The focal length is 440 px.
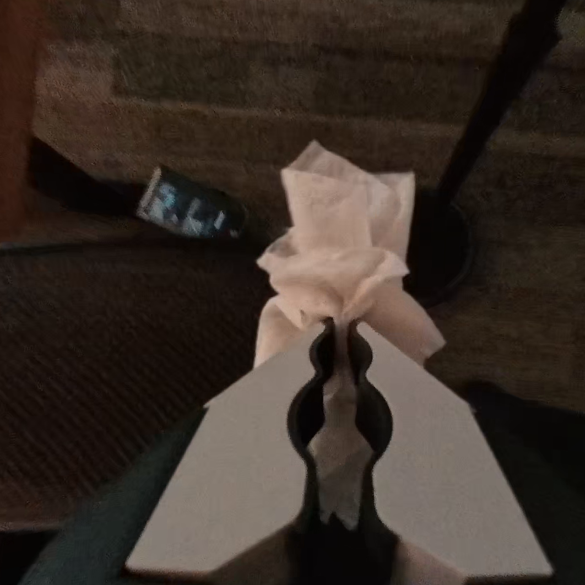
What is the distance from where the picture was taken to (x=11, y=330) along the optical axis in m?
0.166

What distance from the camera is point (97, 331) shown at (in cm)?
16.2

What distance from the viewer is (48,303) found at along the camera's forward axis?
16.6cm

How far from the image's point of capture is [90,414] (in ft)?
0.511

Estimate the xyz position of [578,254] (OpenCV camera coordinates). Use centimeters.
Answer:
(58.9, -7.1, 87.7)

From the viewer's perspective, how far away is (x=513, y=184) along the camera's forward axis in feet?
3.021

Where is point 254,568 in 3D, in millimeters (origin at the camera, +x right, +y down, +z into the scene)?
(-6, 42, 61)

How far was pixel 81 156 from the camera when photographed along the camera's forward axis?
1.049 metres

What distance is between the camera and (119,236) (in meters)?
0.174

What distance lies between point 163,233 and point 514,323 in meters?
0.864

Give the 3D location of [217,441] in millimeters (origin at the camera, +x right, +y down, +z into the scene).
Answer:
(-14, 30, 85)

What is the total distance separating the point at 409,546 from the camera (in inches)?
2.38

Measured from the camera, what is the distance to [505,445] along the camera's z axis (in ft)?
0.256
